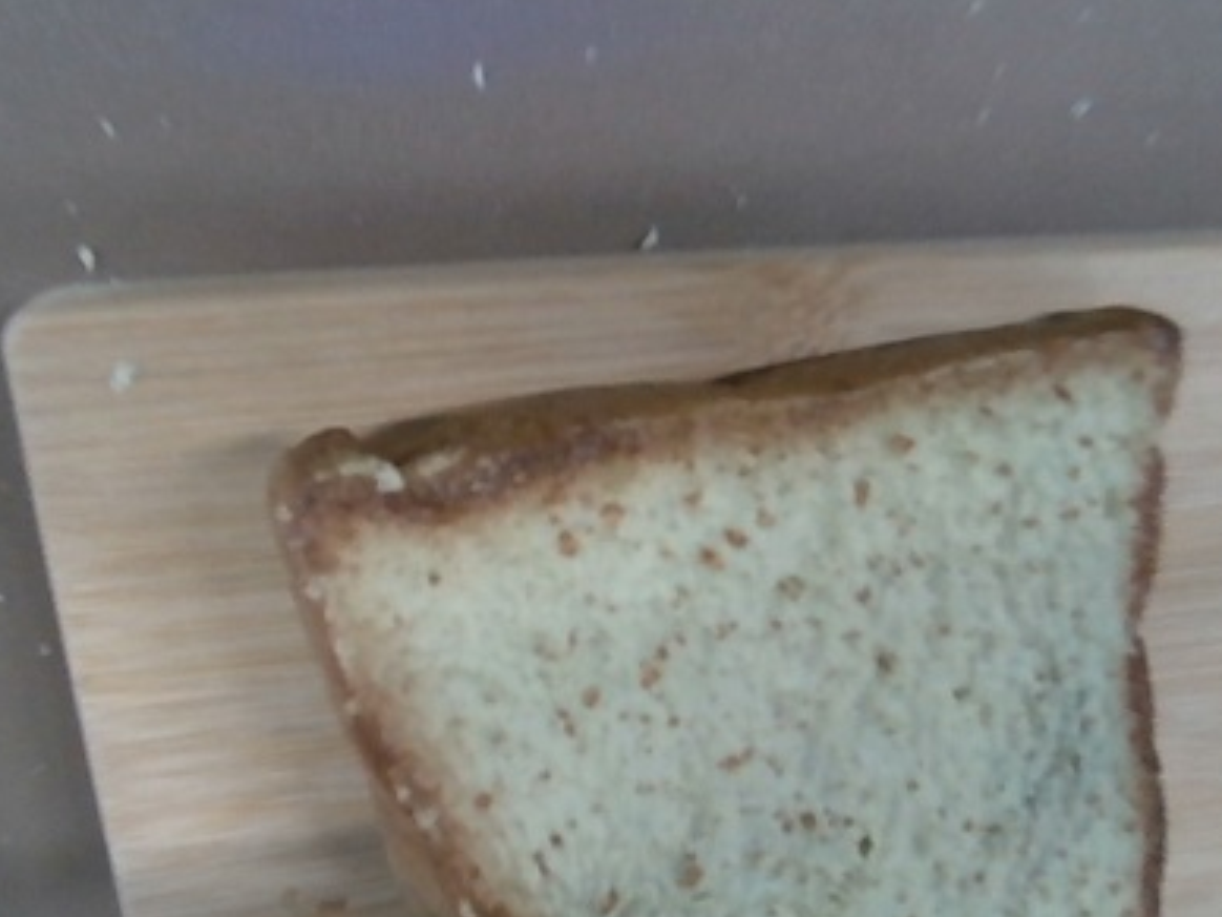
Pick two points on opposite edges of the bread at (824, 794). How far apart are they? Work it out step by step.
True span ~ 10.6 cm
Opposite edges: (394, 862), (1151, 744)
Apparent span = sqrt((1151 - 394)**2 + (862 - 744)**2) = 766 px
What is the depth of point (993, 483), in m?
0.156
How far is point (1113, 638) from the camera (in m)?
0.167
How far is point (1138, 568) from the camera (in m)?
0.166
